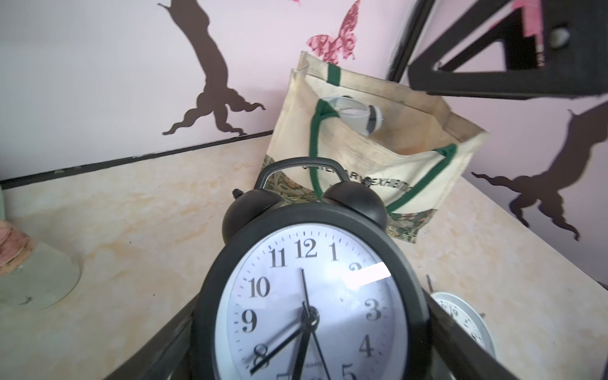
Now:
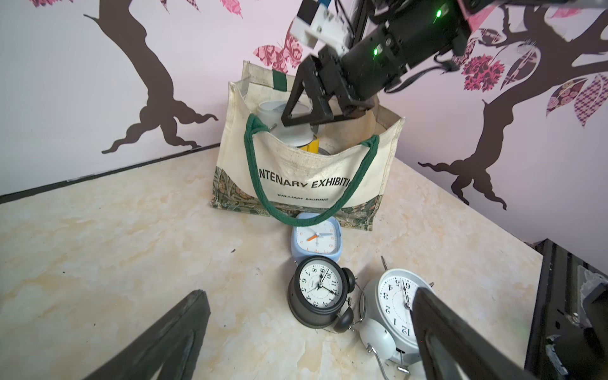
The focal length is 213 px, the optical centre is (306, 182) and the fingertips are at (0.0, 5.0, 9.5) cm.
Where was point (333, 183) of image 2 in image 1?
[391, 185]
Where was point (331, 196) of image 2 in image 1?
[384, 197]
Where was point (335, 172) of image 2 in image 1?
[397, 174]
